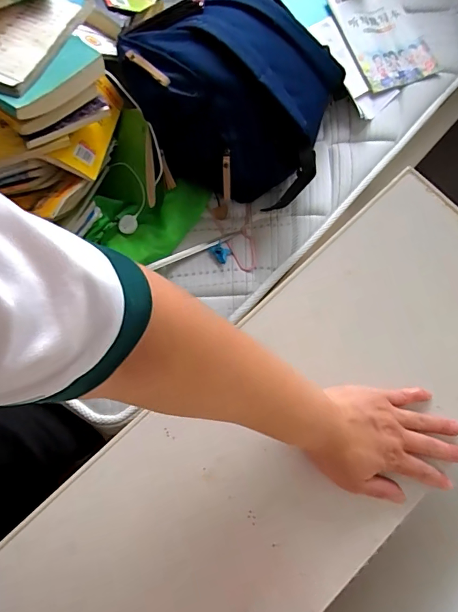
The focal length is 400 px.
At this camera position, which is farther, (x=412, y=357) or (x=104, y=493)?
(x=412, y=357)

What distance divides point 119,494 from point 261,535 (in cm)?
14.7

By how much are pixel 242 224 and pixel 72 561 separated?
0.63 m

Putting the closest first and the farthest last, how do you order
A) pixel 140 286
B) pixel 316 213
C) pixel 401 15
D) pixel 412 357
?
pixel 140 286 → pixel 412 357 → pixel 316 213 → pixel 401 15

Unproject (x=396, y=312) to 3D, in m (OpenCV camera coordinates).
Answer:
(0.196, 0.008, 0.459)

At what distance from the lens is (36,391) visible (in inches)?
7.45

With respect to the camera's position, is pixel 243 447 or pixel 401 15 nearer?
pixel 243 447

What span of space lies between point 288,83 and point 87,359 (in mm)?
718

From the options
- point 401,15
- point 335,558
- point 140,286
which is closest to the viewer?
point 140,286

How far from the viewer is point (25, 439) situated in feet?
1.88

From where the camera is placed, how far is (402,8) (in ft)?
3.18

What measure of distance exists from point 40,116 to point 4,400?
0.56 metres

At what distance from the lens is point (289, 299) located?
1.471ft

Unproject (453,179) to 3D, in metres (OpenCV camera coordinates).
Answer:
(0.609, -0.343, 1.060)

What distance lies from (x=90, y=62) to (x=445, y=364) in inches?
26.34

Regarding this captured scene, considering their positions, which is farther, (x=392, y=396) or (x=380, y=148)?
(x=380, y=148)

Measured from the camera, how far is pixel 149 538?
398 mm

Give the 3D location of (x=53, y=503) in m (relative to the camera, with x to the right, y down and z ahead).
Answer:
(-0.173, 0.194, 0.401)

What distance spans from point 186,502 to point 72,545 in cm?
11.7

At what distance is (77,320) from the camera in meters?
0.18

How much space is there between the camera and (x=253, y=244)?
822 millimetres

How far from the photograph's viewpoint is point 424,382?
433mm

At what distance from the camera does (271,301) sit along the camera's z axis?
0.45 metres
